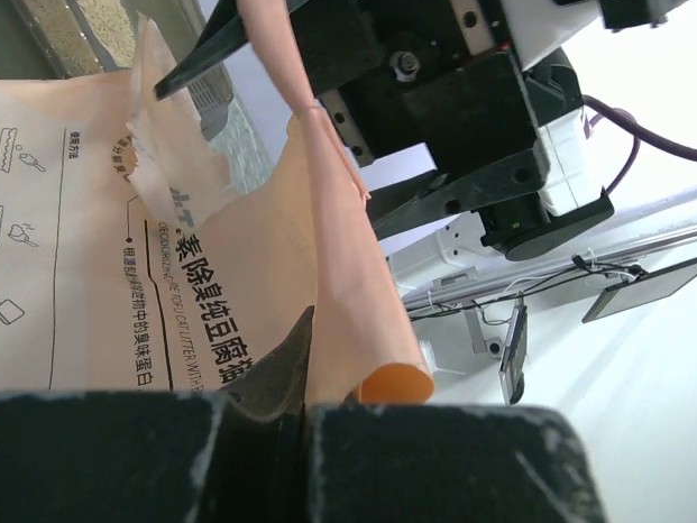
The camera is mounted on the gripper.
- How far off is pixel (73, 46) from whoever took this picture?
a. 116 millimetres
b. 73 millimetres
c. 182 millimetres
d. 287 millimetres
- d. 287 millimetres
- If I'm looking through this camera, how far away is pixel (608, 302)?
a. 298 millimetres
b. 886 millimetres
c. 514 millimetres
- b. 886 millimetres
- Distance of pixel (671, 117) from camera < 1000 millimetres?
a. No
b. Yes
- b. Yes
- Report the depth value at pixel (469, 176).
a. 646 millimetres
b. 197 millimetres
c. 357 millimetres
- b. 197 millimetres
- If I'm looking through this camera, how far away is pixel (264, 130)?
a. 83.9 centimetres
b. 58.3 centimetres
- a. 83.9 centimetres
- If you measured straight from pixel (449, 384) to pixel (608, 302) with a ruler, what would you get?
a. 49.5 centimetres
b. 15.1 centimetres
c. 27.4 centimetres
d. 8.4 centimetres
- a. 49.5 centimetres
